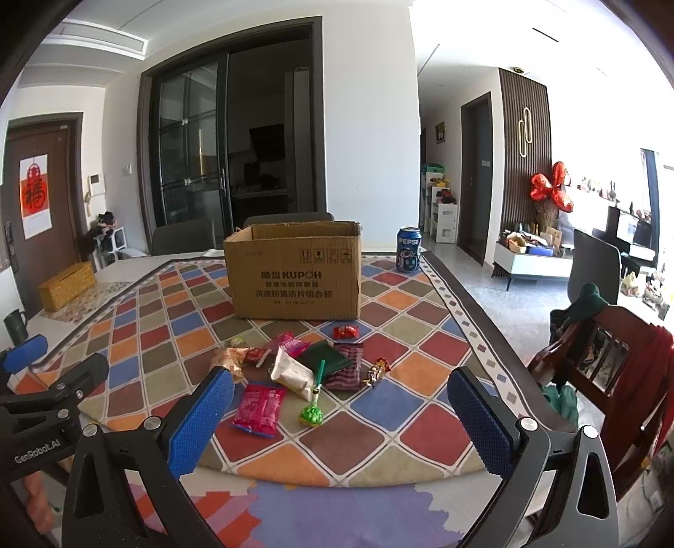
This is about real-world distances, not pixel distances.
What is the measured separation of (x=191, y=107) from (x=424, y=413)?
7.409 feet

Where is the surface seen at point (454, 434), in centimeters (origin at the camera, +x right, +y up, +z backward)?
(12.1, -15.3, -22.7)

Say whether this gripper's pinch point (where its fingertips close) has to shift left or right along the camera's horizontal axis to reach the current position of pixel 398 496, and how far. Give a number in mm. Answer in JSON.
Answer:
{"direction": "right", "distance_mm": 51}

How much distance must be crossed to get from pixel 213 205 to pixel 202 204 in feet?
0.342

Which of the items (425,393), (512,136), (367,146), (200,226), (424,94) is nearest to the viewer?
(425,393)

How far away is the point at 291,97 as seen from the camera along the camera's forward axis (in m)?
1.459

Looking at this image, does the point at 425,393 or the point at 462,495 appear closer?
the point at 462,495

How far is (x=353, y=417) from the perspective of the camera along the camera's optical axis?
0.269m

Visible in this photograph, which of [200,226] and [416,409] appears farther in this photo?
[200,226]

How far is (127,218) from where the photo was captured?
1623 mm

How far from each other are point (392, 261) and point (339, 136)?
1080 mm

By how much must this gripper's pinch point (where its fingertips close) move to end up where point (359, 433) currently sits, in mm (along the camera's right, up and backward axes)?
(19, -114, -114)

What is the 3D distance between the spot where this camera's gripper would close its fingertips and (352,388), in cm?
19.2

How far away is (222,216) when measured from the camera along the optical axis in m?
1.732

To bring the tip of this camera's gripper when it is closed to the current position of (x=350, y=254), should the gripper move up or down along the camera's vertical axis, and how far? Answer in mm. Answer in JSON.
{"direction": "up", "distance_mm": 91}

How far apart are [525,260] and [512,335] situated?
0.891 metres

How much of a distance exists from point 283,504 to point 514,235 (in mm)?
2592

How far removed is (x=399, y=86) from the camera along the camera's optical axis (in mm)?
1224

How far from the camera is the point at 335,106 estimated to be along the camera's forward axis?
4.263 feet

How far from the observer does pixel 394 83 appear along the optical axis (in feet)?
3.985

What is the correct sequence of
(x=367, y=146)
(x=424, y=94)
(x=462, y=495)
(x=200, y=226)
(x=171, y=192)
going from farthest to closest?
(x=424, y=94) → (x=171, y=192) → (x=367, y=146) → (x=200, y=226) → (x=462, y=495)

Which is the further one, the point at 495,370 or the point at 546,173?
the point at 546,173

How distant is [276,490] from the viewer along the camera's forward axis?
18.2 cm

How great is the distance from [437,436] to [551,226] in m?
2.905

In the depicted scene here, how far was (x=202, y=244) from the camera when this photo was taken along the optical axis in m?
1.029

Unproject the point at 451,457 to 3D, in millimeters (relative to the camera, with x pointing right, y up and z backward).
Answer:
(110, -166, -202)

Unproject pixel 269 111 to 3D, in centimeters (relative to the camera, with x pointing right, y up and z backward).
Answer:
(-56.6, 141.9, -165.7)
